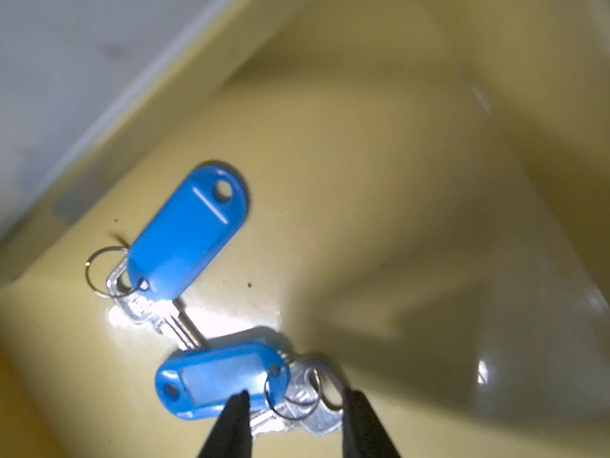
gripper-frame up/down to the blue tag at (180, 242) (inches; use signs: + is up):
0.9
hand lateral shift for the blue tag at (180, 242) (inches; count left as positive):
1.4
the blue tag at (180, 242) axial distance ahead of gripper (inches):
1.5
